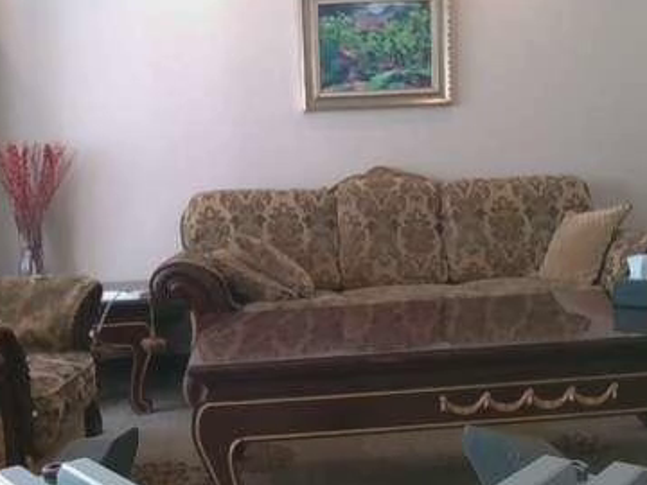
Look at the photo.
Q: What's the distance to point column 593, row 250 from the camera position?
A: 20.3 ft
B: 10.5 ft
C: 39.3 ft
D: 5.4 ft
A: B
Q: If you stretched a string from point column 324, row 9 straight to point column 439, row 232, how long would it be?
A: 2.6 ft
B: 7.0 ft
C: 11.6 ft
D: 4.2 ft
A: D
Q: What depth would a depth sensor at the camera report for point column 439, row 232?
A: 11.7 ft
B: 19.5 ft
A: A
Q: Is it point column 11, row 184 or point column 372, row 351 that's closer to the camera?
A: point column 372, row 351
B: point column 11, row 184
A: A
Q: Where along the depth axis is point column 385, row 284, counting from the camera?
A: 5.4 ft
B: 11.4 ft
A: B
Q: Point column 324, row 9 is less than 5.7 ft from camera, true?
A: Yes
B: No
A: B
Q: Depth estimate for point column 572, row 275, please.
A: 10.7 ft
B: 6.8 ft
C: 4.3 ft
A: A
